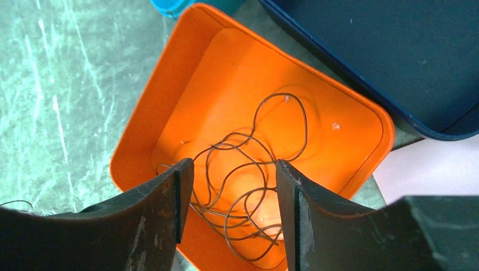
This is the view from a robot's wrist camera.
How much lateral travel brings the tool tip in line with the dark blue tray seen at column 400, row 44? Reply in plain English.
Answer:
The left/right displacement of the dark blue tray seen at column 400, row 44 relative to the tool tip is 12.7 cm to the right.
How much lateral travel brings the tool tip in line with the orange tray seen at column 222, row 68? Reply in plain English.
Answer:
The left/right displacement of the orange tray seen at column 222, row 68 relative to the tool tip is 1.7 cm to the left.
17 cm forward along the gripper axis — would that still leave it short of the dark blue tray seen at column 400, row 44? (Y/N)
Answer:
N
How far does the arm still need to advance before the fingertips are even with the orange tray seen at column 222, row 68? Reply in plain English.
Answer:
Counting only the direction the gripper points, the orange tray seen at column 222, row 68 is ahead of the jaw tips by 12.8 cm.
